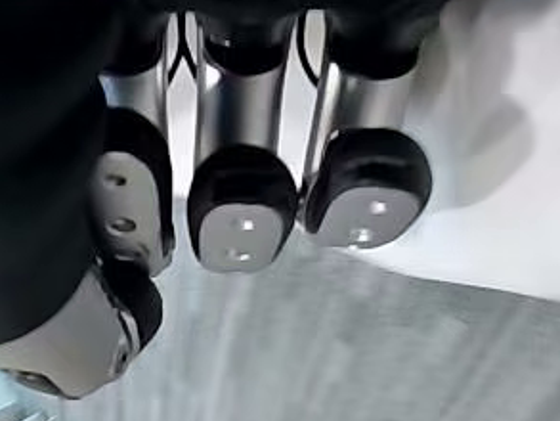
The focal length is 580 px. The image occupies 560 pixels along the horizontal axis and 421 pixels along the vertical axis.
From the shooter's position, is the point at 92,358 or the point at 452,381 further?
the point at 452,381

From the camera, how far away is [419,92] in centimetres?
15.5

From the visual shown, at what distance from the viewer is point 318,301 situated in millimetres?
1079

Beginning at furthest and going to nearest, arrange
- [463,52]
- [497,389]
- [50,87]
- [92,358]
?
[497,389] → [463,52] → [92,358] → [50,87]

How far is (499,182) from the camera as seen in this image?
15.5 centimetres

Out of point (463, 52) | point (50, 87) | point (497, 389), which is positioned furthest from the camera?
point (497, 389)

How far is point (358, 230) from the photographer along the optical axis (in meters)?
0.12

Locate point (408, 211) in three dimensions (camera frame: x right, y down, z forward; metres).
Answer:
(0.022, 0.001, 0.111)

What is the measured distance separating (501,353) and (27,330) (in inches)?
33.28

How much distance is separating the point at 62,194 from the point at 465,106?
0.11m

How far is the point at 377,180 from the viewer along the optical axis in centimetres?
10.4

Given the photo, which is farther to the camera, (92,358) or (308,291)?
(308,291)

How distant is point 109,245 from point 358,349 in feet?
3.19

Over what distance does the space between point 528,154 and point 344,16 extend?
0.08 metres

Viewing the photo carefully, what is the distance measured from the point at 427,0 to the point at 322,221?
0.04 m

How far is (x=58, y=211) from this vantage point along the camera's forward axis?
68mm

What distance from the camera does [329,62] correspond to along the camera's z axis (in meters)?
0.10

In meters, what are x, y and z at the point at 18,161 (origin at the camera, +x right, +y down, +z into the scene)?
(-0.028, -0.005, 0.060)

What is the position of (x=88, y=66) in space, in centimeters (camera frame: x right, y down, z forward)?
(-2.0, -1.5, 6.3)

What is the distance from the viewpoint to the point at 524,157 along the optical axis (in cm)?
14.8

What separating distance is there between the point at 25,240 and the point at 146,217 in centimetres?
3.2

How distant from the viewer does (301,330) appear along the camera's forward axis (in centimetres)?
112.4
